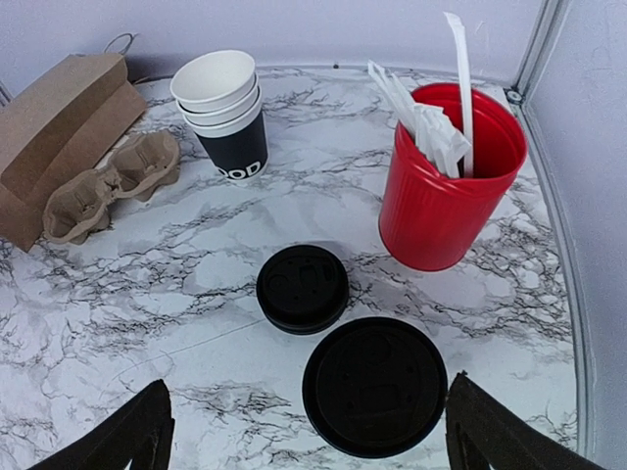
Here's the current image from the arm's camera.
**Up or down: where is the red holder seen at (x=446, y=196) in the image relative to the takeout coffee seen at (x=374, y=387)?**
Up.

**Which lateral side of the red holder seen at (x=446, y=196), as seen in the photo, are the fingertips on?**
Left.

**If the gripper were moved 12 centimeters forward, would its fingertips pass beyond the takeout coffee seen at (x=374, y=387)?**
Yes.

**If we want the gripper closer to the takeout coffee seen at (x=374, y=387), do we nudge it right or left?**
Right.

